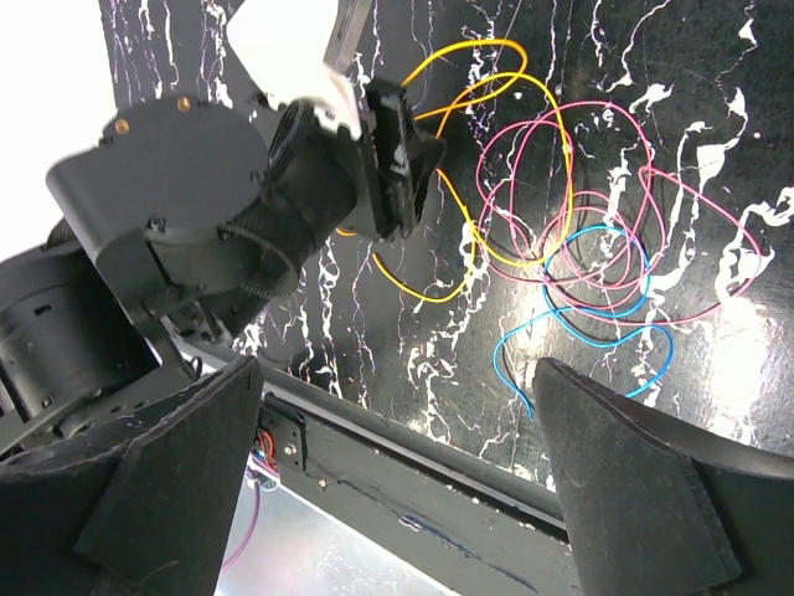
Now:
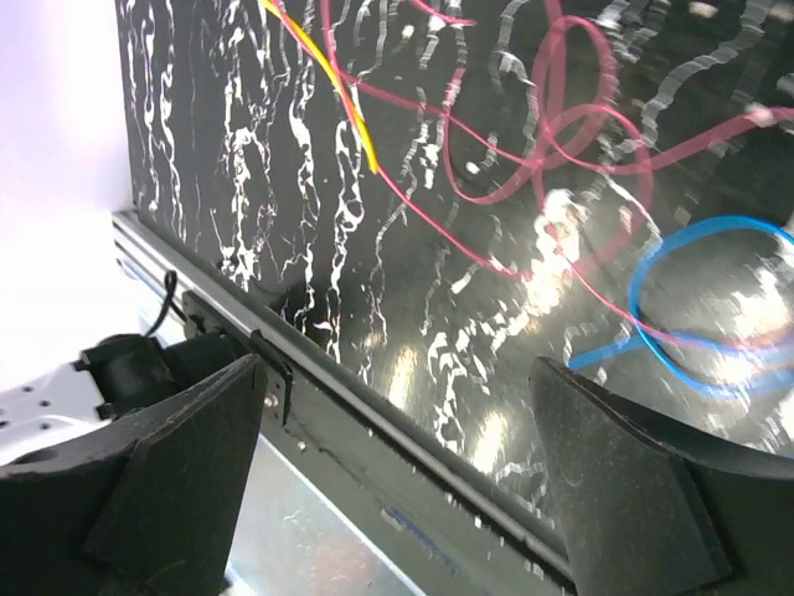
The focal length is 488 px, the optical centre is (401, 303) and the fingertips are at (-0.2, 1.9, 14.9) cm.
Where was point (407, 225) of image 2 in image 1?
[372, 272]
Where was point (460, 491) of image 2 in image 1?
[458, 481]
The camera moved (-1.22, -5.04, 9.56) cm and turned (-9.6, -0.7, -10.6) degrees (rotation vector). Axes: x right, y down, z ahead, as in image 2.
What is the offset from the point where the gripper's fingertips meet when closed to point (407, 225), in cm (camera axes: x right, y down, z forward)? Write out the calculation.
Same point in image 1: (372, 272)
Lens distortion: small
Corrected for the turn = (372, 272) rotated by (9.6, 0.7, 10.6) degrees = (391, 184)
Disparity in y = 184 − 225 = -41 px
Pixels from centre = 184 − 303 = -119 px
Depth = (focal length × move down − pixels from centre × move ahead) / disparity = (488 × (-5.04) − (-119) × 9.56) / (-41) = (-2459.52 − (-1137.64)) / (-41) = -1321.88 / (-41) = 32.2 cm
Right of the camera = (x − centre x) × depth / focal length = (407 − 401) × 32.2 / 488 = 0.4 cm
Down from the camera = (y − centre y) × depth / focal length = (225 − 303) × 32.2 / 488 = -5.1 cm
Offset = (right, down, depth) − fingertips = (0.4, -5.1, 32.2) − (-0.2, 1.9, 14.9) = (0.6, -7.0, 17.3) cm
Between the fingers? no
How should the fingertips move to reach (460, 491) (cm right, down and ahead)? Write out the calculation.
Same point in image 1: (458, 481)
Lens distortion: small
Corrected for the turn = (458, 481) rotated by (9.6, 0.7, 10.6) degrees = (436, 401)
Disparity in y = 401 − 491 = -90 px
Pixels from centre = 401 − 303 = 98 px
Depth = (focal length × move down − pixels from centre × move ahead) / disparity = (488 × (-5.04) − 98 × 9.56) / (-90) = (-2459.52 − 936.88) / (-90) = -3396.4 / (-90) = 37.7 cm
Right of the camera = (x − centre x) × depth / focal length = (460 − 401) × 37.7 / 488 = 4.6 cm
Down from the camera = (y − centre y) × depth / focal length = (491 − 303) × 37.7 / 488 = 14.5 cm
Offset = (right, down, depth) − fingertips = (4.6, 14.5, 37.7) − (-0.2, 1.9, 14.9) = (4.8, 12.6, 22.8) cm
Between the fingers? no
